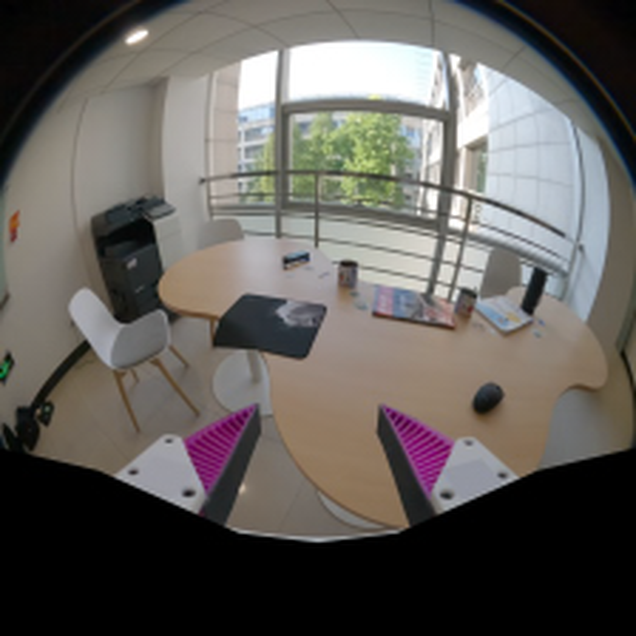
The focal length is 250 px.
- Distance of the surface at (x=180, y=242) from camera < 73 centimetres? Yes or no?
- No
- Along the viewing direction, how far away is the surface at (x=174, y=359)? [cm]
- 160.4 centimetres
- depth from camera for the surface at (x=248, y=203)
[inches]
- 92.7 inches
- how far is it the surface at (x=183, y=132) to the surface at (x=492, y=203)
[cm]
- 294.4 centimetres
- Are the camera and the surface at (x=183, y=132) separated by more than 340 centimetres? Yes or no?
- No
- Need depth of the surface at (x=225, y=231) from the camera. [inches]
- 66.2 inches
